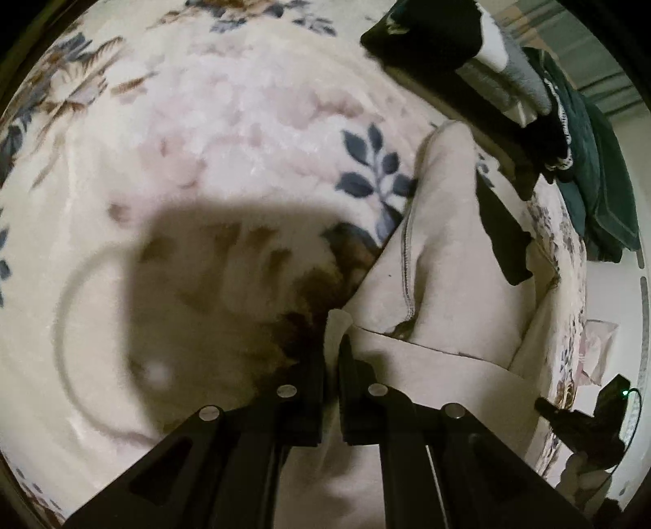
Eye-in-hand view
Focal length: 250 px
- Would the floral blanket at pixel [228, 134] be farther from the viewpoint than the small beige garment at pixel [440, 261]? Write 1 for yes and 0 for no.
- 0
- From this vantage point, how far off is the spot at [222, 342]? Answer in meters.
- 0.102 m from the camera.
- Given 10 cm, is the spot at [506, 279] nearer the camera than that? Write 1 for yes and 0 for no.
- 0
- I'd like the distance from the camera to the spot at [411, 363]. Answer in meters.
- It's roughly 0.134 m from the lens.
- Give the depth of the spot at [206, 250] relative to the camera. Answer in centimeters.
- It's about 10.2 cm away.
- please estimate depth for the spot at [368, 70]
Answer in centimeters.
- The depth is 15.6 cm.
